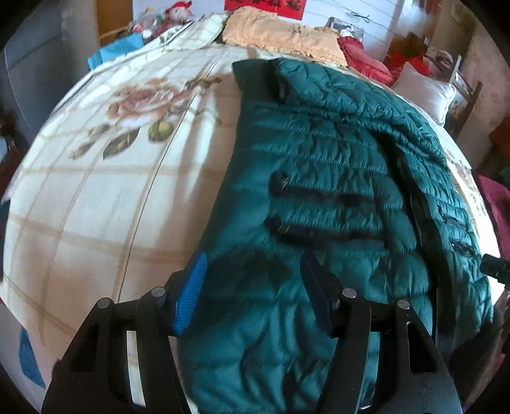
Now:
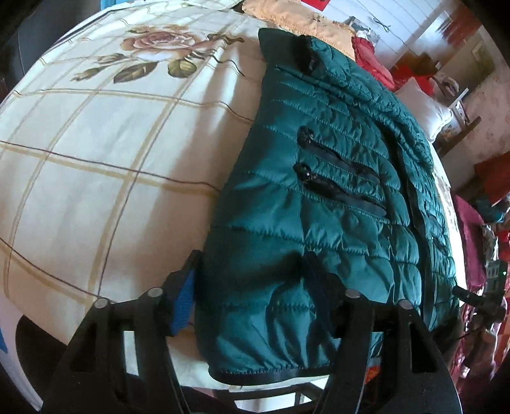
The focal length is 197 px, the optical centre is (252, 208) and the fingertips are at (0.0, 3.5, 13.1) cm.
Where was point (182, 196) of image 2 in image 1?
[167, 267]
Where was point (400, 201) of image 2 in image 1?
[402, 222]
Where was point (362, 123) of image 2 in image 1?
[351, 141]
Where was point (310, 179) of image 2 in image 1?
[283, 233]
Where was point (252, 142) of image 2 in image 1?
[217, 210]
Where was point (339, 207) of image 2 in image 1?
[319, 255]
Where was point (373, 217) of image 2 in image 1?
[365, 253]
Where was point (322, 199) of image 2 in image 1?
[298, 252]
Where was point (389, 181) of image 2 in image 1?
[388, 201]
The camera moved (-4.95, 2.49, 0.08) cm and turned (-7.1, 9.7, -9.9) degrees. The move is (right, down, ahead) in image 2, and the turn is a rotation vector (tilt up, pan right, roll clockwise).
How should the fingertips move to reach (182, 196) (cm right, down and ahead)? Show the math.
Match in image 1: (167, 267)
Lens distortion: too large to triangulate
Estimated depth ≈ 13.7 cm
Right of the camera ≈ -5.1 cm
Down from the camera ≈ -0.9 cm
Offset = (right, down, depth) - fingertips = (-5.1, -0.9, 13.7) - (0.0, 3.5, 13.1) = (-5.1, -4.4, 0.6) cm
Between the fingers? no
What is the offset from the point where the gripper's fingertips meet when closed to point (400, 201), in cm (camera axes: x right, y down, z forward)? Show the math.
Match in image 1: (402, 222)
Lens distortion: too large to triangulate
Estimated depth ≈ 17.9 cm
Right of the camera ≈ 17.1 cm
Down from the camera ≈ -0.8 cm
Offset = (right, down, depth) - fingertips = (17.1, -0.8, 17.9) - (0.0, 3.5, 13.1) = (17.1, -4.3, 4.8) cm
Between the fingers? no
